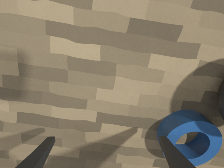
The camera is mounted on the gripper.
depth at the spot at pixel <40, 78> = 13.0 centimeters.
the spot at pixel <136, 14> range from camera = 11.2 centimeters.
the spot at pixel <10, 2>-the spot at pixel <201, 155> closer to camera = The spot at pixel <10, 2>.
